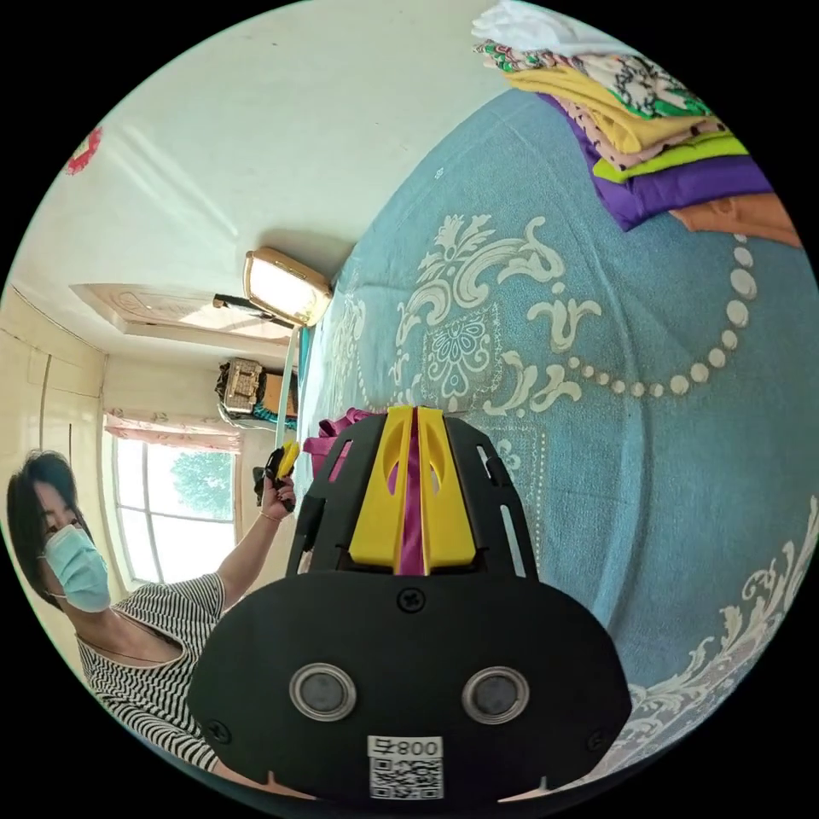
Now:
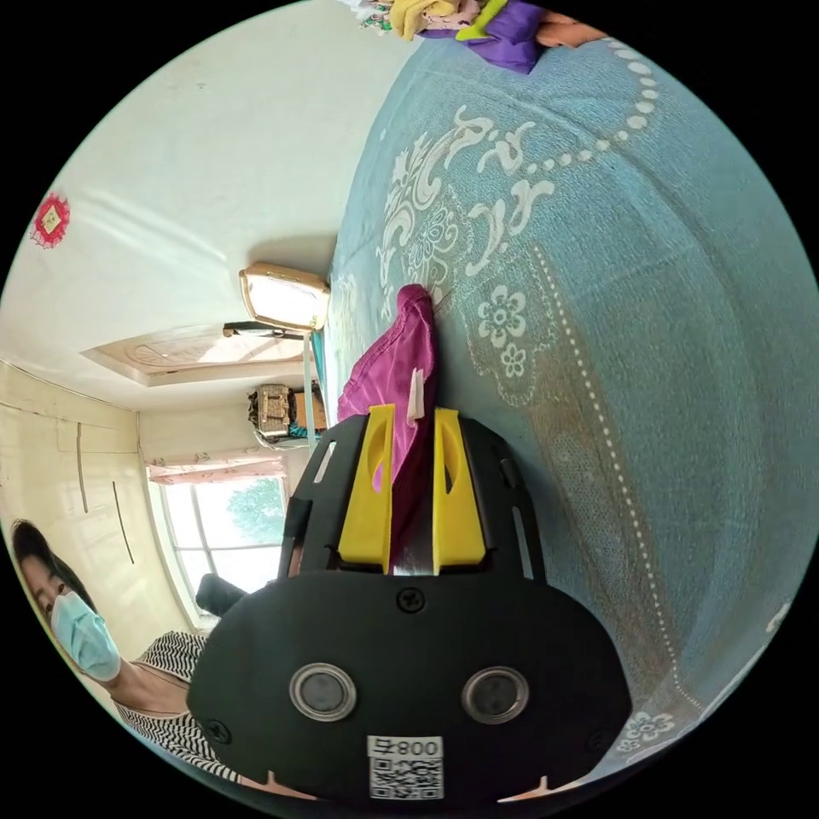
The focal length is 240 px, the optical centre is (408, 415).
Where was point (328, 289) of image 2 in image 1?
[330, 293]
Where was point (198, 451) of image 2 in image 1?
[158, 410]
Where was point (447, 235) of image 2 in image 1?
[477, 356]
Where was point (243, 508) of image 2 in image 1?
[187, 472]
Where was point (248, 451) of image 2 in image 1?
[207, 421]
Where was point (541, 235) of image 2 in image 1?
[551, 427]
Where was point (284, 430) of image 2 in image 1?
[248, 409]
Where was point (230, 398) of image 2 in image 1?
[201, 363]
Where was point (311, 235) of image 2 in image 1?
[329, 237]
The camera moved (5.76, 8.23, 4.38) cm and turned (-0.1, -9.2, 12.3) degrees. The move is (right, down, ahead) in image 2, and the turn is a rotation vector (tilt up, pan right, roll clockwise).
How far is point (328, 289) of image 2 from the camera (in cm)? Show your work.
In image 1: (330, 293)
Lens distortion: too large to triangulate
Estimated depth: about 84.3 cm
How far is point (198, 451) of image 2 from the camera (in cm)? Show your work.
In image 1: (158, 410)
Lens distortion: too large to triangulate
Estimated depth: about 255.7 cm
